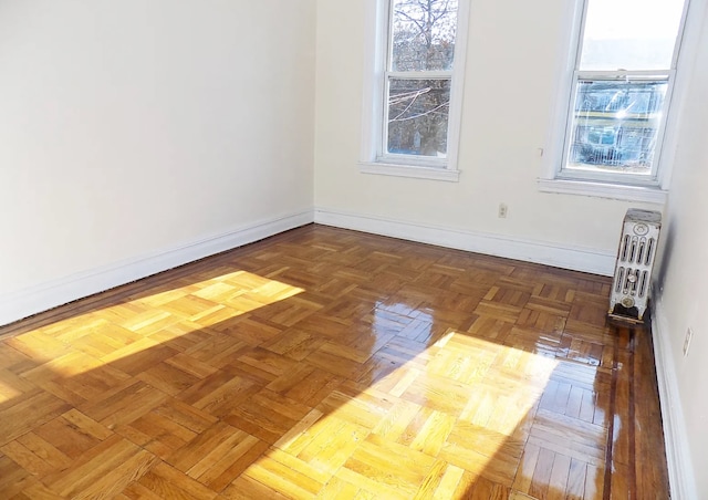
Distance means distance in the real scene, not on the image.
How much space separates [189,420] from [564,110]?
3006mm

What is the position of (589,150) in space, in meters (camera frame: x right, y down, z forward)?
(1.62, -0.68, 3.38)

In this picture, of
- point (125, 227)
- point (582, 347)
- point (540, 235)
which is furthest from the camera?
point (540, 235)

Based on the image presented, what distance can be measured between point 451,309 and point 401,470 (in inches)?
52.9

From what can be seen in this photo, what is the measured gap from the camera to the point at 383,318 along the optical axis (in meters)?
2.62

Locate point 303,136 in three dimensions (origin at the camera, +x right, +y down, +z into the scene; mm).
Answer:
(-436, -981, 4238)

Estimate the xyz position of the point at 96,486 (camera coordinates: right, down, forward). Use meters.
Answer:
(-0.75, 0.69, 1.44)

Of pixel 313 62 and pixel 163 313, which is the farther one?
pixel 313 62

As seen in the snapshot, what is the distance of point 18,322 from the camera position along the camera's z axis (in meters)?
2.41

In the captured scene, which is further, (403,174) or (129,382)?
(403,174)

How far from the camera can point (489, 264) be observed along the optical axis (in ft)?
11.6

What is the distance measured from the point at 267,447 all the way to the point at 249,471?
0.12 meters

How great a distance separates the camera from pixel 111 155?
2.74 m

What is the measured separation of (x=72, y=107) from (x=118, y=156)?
1.17ft

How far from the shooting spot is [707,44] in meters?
2.56

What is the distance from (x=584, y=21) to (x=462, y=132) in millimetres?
1038

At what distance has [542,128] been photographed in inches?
134

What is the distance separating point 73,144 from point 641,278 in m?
3.05

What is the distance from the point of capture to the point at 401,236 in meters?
4.12

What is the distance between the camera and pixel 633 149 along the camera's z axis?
3.24 meters

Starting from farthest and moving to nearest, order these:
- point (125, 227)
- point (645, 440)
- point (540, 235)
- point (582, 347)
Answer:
point (540, 235), point (125, 227), point (582, 347), point (645, 440)

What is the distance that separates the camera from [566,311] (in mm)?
2785

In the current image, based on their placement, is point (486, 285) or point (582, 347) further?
point (486, 285)
